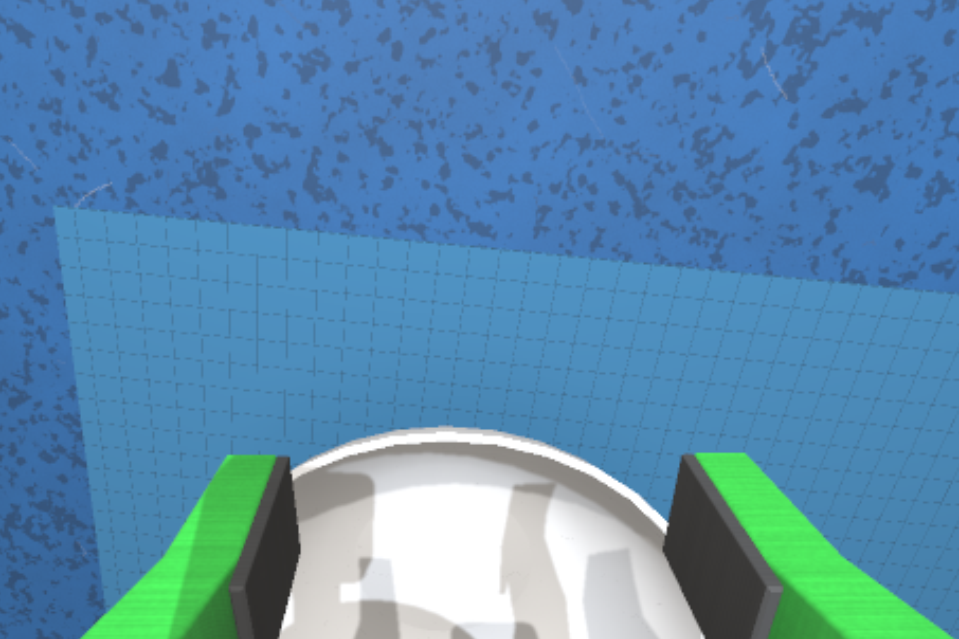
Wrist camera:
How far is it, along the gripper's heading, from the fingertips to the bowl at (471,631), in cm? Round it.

approx. 12 centimeters

